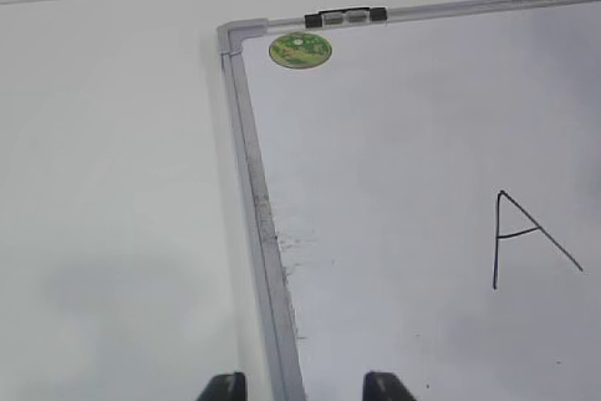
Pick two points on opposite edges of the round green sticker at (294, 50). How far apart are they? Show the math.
Physical size ≈ 5.4 cm
Opposite edges: (270, 50), (331, 50)
Apparent size = 331 − 270 = 61 px
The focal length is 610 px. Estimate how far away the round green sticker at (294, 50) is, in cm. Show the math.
Depth = focal length × physical size / apparent size = 610 × 5.4 / 61 = 54.0 cm
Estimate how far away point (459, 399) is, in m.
0.332
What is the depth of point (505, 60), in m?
0.531
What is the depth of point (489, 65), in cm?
52.6
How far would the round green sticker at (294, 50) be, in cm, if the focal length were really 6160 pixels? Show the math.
Depth = focal length × physical size / apparent size = 6160 × 5.4 / 61 = 545.3 cm
